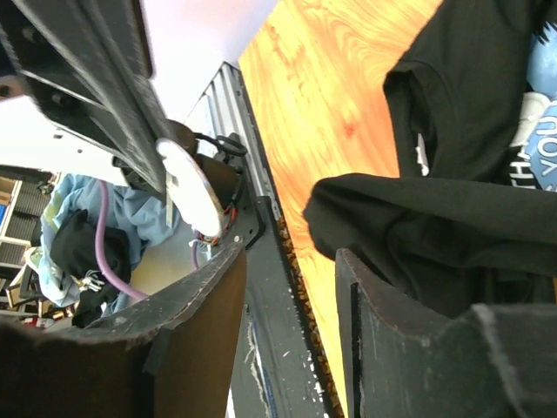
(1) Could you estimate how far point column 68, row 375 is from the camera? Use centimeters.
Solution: Maybe 4.8 cm.
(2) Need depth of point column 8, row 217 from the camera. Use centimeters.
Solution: Point column 8, row 217 sits about 359.1 cm away.
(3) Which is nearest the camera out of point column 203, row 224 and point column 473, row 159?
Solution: Closer: point column 203, row 224
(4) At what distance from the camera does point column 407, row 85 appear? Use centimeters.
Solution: Around 31.5 cm.
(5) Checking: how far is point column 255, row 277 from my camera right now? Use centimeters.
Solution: 42.5 cm, roughly.
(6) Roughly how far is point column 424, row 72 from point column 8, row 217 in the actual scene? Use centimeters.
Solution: Best guess: 421.0 cm.
